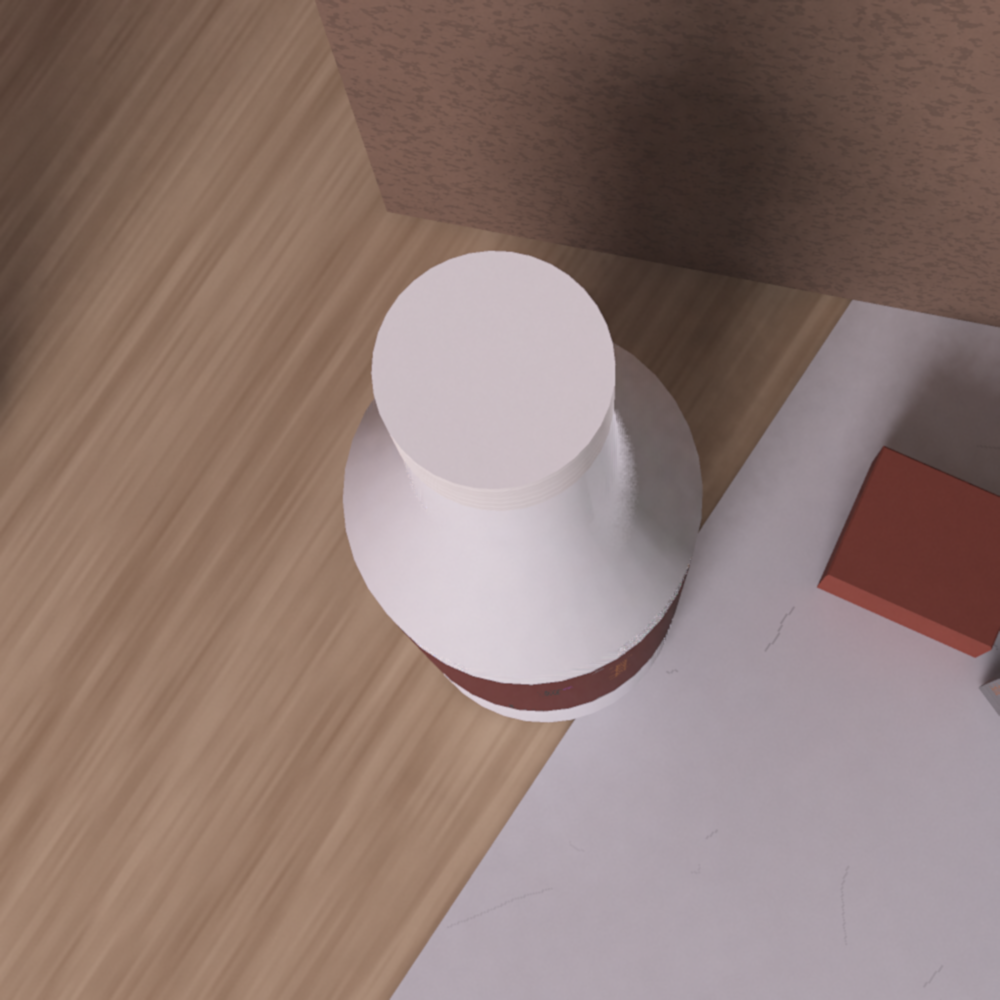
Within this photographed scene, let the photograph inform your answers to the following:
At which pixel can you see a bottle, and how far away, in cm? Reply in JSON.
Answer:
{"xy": [521, 489], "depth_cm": 25.8}

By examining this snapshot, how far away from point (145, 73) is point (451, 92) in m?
0.131

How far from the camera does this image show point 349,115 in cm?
50.8

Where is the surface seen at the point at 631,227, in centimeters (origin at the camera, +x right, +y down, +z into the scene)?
(3.0, -6.1, 47.4)

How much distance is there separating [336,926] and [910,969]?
129 mm

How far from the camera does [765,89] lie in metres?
0.374

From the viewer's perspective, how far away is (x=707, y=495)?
489mm

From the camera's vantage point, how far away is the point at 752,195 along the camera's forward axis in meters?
0.433

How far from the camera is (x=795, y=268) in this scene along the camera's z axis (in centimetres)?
47.8

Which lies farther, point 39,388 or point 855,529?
point 39,388

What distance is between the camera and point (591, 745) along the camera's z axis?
0.480 m

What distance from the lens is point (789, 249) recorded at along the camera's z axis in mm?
465

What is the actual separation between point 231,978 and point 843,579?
0.540 feet

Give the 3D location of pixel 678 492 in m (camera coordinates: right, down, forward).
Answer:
(0.029, -0.001, 0.336)

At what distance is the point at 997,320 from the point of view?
1.593 feet

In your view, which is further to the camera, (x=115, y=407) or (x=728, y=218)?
(x=115, y=407)

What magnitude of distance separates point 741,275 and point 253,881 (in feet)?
0.591
